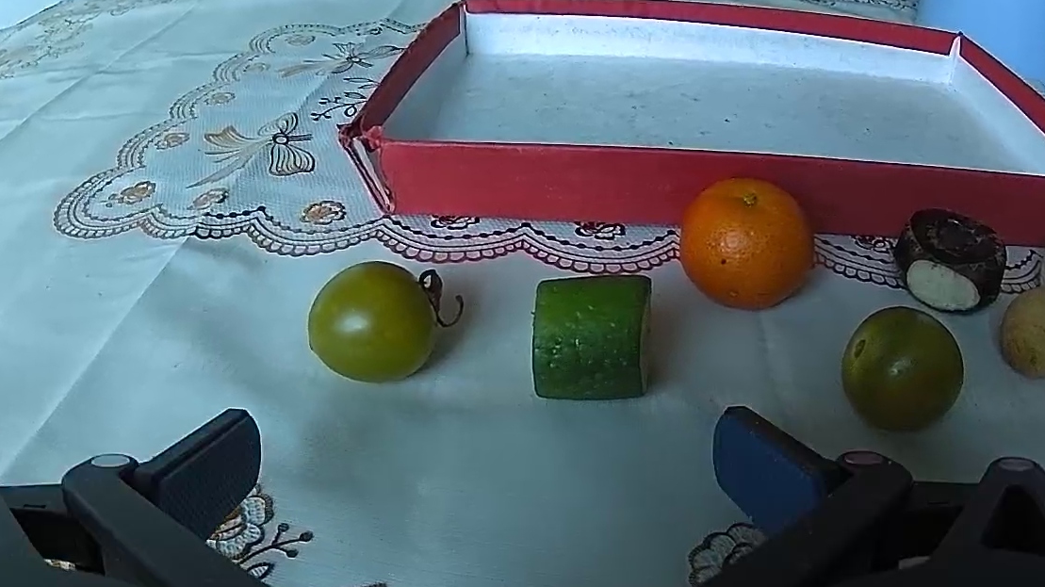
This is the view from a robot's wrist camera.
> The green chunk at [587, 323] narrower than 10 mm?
No.
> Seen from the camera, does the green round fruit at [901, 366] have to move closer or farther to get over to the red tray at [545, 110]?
Farther.
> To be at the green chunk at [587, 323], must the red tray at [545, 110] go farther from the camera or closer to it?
Closer.
